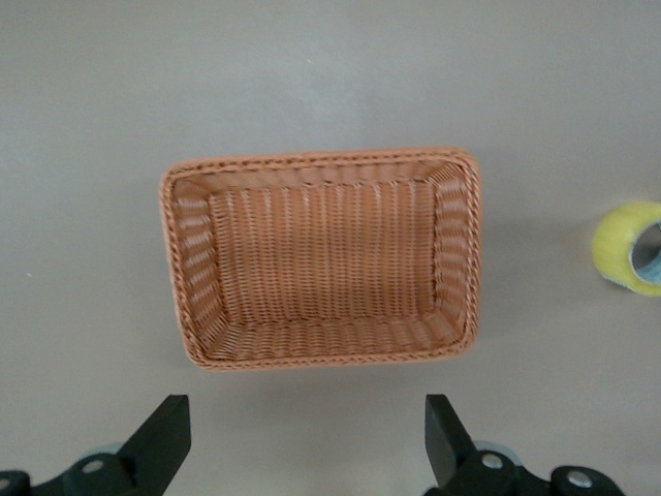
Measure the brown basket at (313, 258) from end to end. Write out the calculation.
Real span ≈ 34.3 cm
Opposite edges: (171, 266), (480, 251)
Span in the image = √((480 − 171)² + (266 − 251)²) = 309 px
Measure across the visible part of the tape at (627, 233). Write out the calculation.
Real span ≈ 10.0 cm
Opposite edges: (626, 205), (626, 286)
Span in the image = 286 − 205 = 81 px
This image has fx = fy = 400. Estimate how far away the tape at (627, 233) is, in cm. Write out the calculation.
Depth = focal length × real span / span in the image = 400 × 10.0 / 81 = 49.4 cm
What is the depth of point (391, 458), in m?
0.573
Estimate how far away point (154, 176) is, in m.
0.477
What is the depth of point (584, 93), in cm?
46.6
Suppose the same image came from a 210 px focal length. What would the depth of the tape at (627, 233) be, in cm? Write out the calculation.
Depth = focal length × real span / span in the image = 210 × 10.0 / 81 = 25.9 cm
